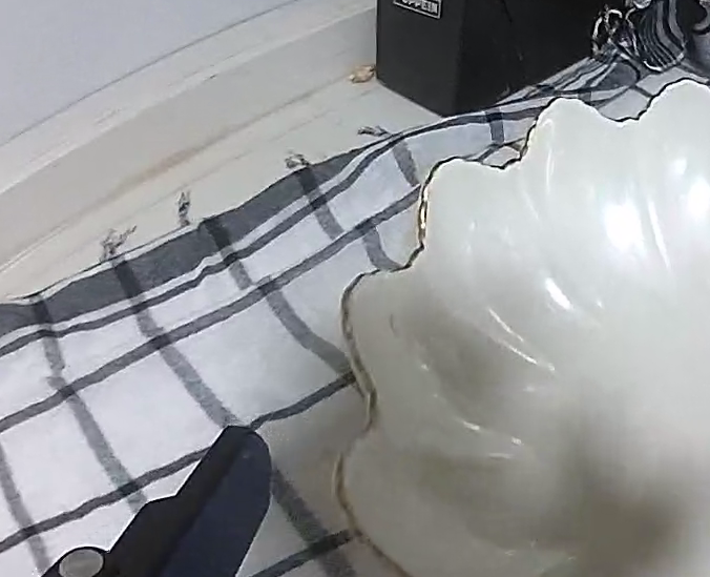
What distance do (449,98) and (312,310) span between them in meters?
0.16

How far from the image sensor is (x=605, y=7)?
0.38 meters

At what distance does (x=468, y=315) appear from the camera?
0.23 metres

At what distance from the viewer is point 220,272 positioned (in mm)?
317

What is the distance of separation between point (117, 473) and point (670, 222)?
0.849ft

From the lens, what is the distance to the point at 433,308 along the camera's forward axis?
0.22 meters

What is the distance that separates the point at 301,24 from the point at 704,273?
0.29 m

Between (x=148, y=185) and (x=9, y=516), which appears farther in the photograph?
(x=148, y=185)

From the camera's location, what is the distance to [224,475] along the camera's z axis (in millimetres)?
98

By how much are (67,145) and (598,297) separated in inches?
12.04

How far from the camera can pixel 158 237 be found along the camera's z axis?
348mm

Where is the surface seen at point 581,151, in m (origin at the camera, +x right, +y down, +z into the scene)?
(0.091, -0.056, 0.248)

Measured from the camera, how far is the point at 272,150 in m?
0.39

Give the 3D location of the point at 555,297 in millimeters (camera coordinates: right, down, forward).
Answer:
(80, 4, 250)

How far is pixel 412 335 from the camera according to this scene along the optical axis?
0.686ft

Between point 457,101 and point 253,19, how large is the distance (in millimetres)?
145

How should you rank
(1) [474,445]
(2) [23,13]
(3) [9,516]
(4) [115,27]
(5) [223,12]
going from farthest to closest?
(5) [223,12]
(4) [115,27]
(2) [23,13]
(3) [9,516]
(1) [474,445]

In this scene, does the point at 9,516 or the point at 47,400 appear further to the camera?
the point at 47,400

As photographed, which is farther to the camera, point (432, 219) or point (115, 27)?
point (115, 27)

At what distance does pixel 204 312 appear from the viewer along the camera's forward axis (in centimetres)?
30.1

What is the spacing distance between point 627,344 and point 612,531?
0.08m

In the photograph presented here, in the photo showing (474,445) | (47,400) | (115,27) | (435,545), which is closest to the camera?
(435,545)

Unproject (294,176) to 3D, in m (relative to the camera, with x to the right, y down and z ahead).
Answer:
(-0.033, -0.060, 0.345)
